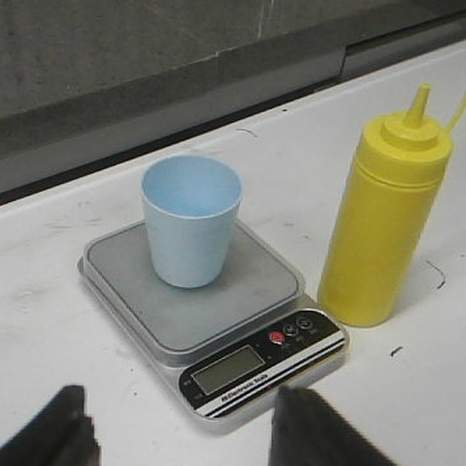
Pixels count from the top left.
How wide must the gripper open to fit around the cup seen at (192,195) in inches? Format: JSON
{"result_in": 2.5}
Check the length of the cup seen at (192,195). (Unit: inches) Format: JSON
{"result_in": 4.0}
